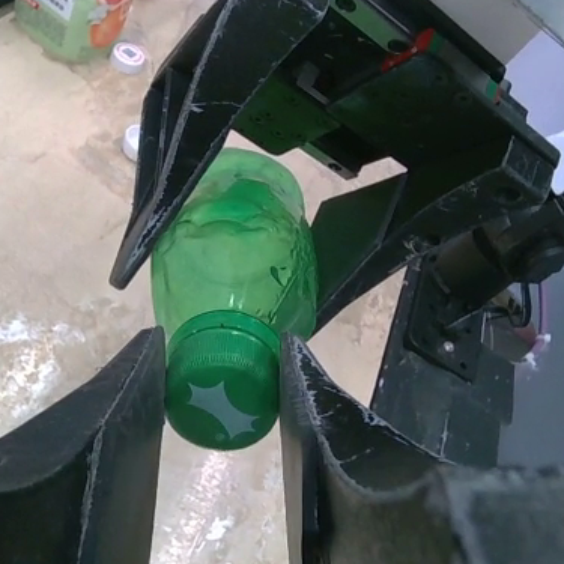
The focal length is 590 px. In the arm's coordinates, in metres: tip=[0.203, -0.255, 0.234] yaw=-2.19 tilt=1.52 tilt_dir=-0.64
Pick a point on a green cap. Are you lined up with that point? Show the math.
Green cap: pixel (224, 351)
Where the gripper would land, going straight down: (220, 346)
Offset right in the image ≈ -0.002 m
Offset up in the image ≈ -0.005 m
Image right, in the arm's axes = (cos(yaw), sin(yaw)) = (cos(-2.19), sin(-2.19)) = (-0.580, -0.814)
Image up, in the arm's axes = (-sin(yaw), cos(yaw)) = (0.814, -0.580)
Move = offset right · image right + offset up · image up = -0.002 · (-0.580, -0.814) + (-0.005) · (0.814, -0.580) = (-0.003, 0.005) m
Goal = tip + move = (0.203, -0.255) + (-0.003, 0.005) = (0.200, -0.250) m
Length of the move = √((-0.003)² + 0.005²) = 0.006 m
Lined up (within 0.02 m)? 0.006 < 0.02, so yes
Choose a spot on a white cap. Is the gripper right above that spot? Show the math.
White cap: pixel (128, 57)
Where the gripper would land, going straight down: (220, 346)
Offset right in the image ≈ -0.025 m
Offset up in the image ≈ 0.396 m
Image right, in the arm's axes = (cos(yaw), sin(yaw)) = (cos(-2.19), sin(-2.19)) = (-0.580, -0.814)
Image up, in the arm's axes = (-sin(yaw), cos(yaw)) = (0.814, -0.580)
Move = offset right · image right + offset up · image up = -0.025 · (-0.580, -0.814) + 0.396 · (0.814, -0.580) = (0.337, -0.209) m
Goal = tip + move = (0.203, -0.255) + (0.337, -0.209) = (0.540, -0.464) m
Length of the move = √(0.337² + (-0.209)²) = 0.397 m
Lined up (within 0.02 m)? 0.397 ≥ 0.02, so no
